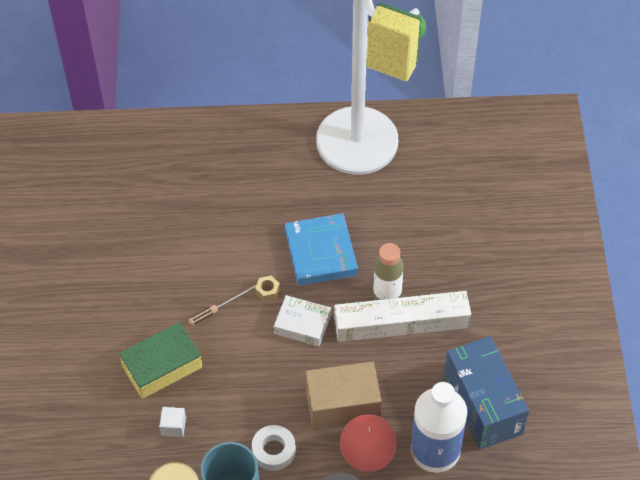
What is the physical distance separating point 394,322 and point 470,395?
175 mm

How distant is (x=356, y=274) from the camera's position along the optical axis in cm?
224.7

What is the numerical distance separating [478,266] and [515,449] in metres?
0.308

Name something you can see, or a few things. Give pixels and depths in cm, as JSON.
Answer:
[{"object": "sponge", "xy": [160, 360], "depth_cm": 212.6}, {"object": "box", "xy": [342, 394], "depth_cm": 206.8}]

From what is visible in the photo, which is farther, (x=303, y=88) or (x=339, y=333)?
(x=303, y=88)

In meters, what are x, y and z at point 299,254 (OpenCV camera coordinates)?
(-0.031, 0.022, 2.248)

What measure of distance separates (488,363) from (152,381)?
1.569 ft

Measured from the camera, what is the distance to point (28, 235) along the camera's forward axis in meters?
2.294

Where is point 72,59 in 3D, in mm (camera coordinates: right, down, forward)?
(-536, -391, 3203)

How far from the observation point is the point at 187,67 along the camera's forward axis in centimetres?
362.8

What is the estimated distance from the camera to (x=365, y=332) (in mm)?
2172

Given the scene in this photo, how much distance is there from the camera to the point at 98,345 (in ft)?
7.171

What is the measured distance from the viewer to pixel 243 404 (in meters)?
2.131

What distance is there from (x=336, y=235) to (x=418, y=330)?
20.2 cm

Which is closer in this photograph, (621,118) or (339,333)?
(339,333)

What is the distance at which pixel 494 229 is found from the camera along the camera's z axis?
2295 millimetres

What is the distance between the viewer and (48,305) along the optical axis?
2224mm

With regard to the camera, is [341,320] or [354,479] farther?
[341,320]
